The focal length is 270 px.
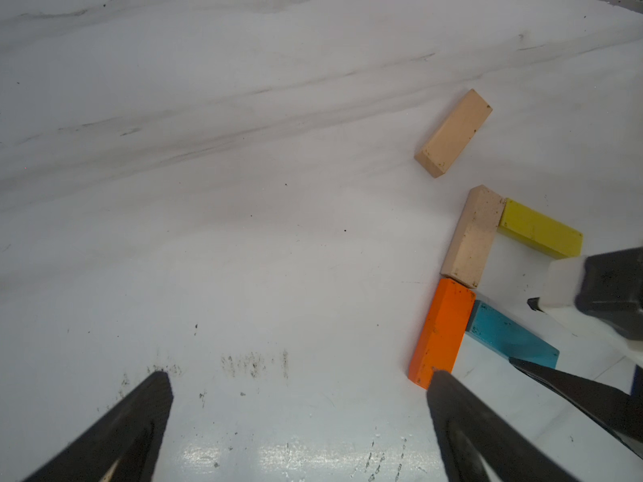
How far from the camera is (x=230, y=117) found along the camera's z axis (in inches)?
9.06

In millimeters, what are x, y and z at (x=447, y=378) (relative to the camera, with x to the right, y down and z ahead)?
(40, 42, 92)

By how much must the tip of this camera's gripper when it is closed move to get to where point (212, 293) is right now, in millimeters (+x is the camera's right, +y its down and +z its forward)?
(-81, -9, 116)

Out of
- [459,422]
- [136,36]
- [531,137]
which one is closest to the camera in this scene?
[459,422]

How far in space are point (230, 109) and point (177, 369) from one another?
0.674 feet

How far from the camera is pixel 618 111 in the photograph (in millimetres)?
337

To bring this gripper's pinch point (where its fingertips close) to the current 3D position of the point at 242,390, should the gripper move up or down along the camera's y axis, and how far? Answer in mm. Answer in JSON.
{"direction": "down", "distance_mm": 61}

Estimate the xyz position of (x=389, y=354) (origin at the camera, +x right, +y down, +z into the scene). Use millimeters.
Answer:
(57, 91, 241)

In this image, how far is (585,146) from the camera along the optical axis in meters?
0.32

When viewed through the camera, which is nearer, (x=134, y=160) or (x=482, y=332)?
(x=134, y=160)

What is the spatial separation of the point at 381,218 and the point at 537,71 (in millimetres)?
250

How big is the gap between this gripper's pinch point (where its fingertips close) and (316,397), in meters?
0.14

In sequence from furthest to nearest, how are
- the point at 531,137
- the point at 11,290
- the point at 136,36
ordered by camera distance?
the point at 531,137 > the point at 136,36 > the point at 11,290

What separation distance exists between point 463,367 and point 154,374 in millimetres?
257

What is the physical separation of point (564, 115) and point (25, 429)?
0.55 metres

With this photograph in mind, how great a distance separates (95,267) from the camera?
0.636 feet

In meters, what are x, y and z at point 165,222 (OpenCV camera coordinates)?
(-0.126, -0.014, 0.209)

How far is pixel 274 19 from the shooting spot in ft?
0.82

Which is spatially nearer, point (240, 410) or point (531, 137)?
point (240, 410)

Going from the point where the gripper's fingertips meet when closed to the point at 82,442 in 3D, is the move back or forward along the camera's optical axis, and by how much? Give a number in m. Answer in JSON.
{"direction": "back", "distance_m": 0.035}

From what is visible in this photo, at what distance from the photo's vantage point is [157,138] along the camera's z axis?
21.4 cm

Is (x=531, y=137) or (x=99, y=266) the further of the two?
(x=531, y=137)

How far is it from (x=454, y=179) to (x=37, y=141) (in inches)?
14.22

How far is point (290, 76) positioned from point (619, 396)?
1.033ft

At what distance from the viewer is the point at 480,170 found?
0.933ft

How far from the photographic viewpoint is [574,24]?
1.106ft

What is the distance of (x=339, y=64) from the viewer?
26.1 cm
